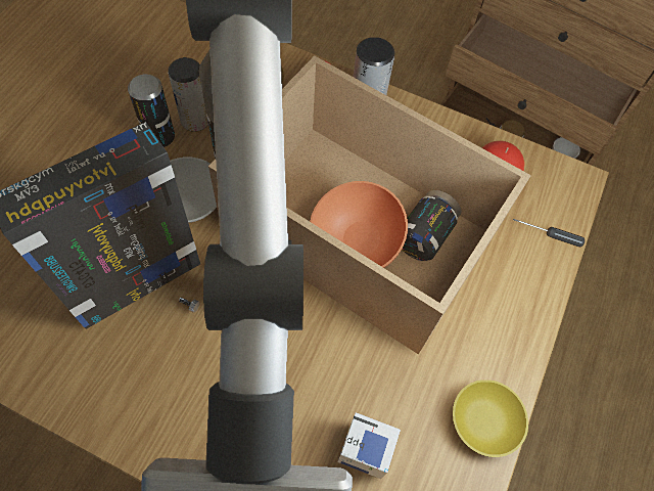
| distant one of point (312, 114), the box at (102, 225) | point (312, 114) |
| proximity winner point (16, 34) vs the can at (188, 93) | the can at (188, 93) |
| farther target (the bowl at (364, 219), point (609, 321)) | point (609, 321) |
